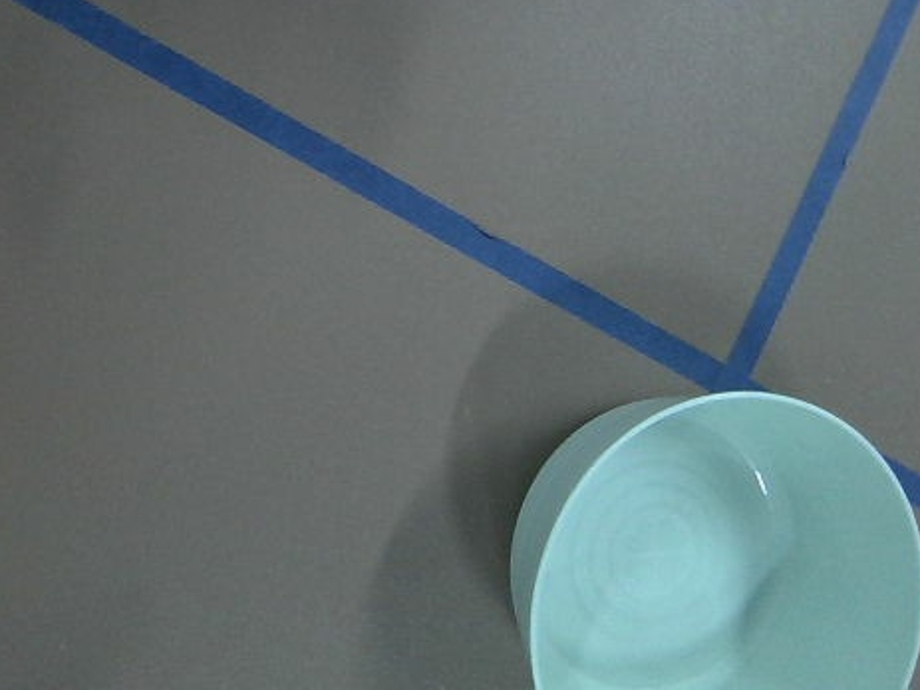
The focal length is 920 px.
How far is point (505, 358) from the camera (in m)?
0.280
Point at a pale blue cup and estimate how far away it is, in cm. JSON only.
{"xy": [716, 541], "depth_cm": 28.6}
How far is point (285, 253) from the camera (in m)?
0.268
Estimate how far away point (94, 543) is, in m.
0.259
